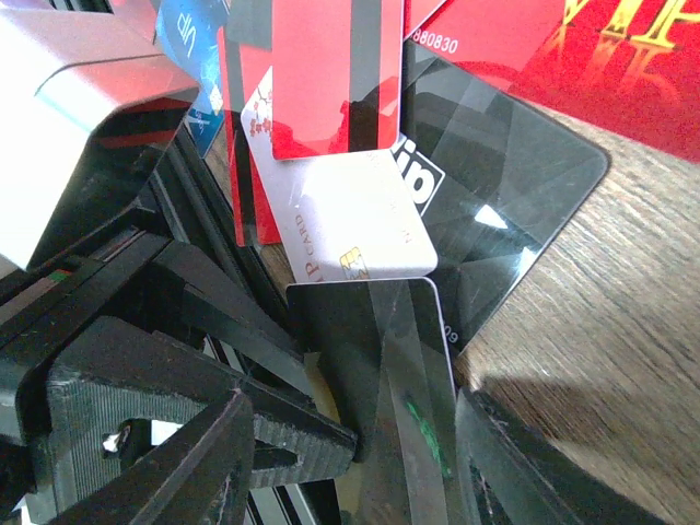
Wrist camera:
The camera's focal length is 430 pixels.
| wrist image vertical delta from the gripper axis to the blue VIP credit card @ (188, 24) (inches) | up by 3 |
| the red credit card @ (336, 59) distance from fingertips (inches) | 4 |
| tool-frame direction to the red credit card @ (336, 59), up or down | up |
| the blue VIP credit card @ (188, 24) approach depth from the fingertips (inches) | 5 |
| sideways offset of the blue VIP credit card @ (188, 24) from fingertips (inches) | left by 3 |
